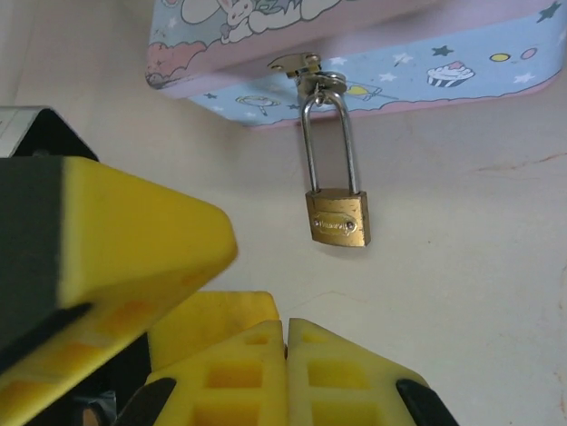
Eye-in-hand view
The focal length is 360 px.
> Give me the range from the camera to pixel (x=517, y=64). Round it.
12 cm.
> Tell me the distance from the viewpoint to pixel (x=30, y=85). Round it.
50 cm.
> does the camera sit more than 10 cm from pixel (x=373, y=292)
Yep.
> Pixel (x=537, y=246) and pixel (x=254, y=260): how much farther off is the second one? Round it.
8 cm.
> How far from the camera would you say pixel (x=430, y=85) is? Round it.
15 cm.
